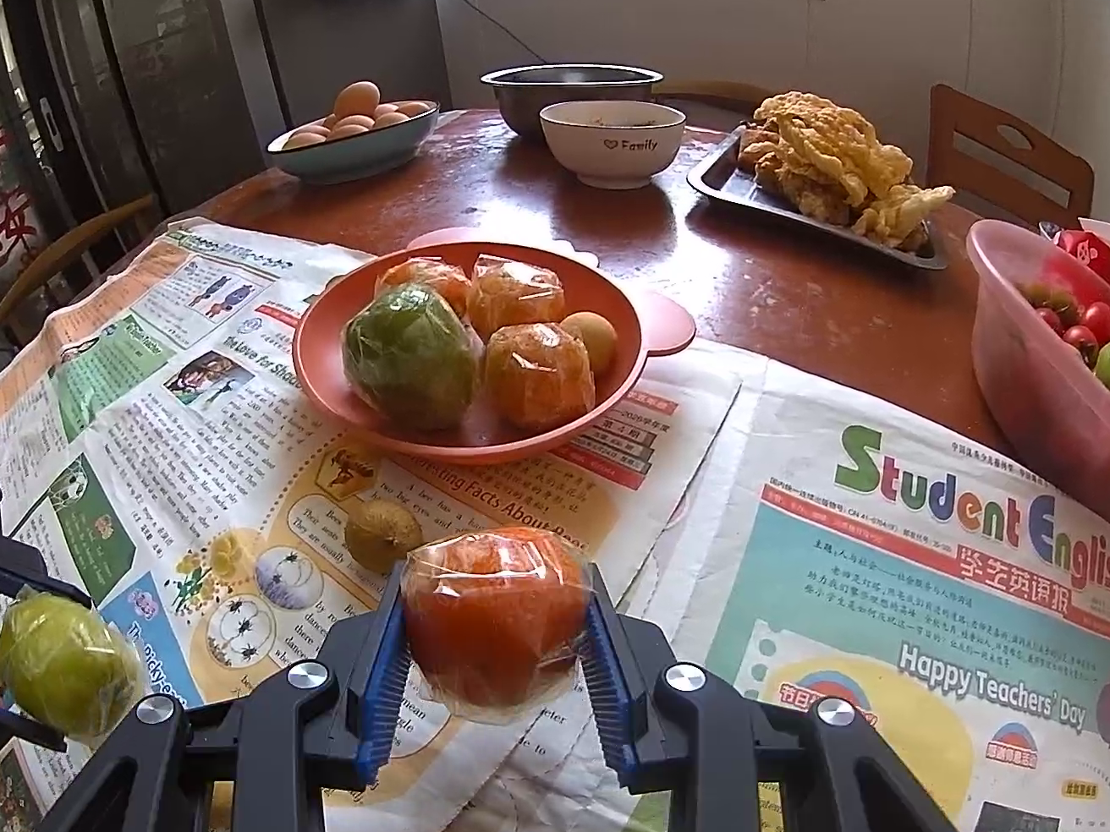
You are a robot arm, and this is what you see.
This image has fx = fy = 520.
the wrapped green fruit at column 409, row 358 grip opening: 0.05 m.
deeper object, the wrapped green fruit at column 409, row 358 vs the steel bowl at column 569, row 88: The steel bowl.
the small yellow-green fruit at column 381, row 536-the white bowl at column 612, row 143 closer to camera: The small yellow-green fruit.
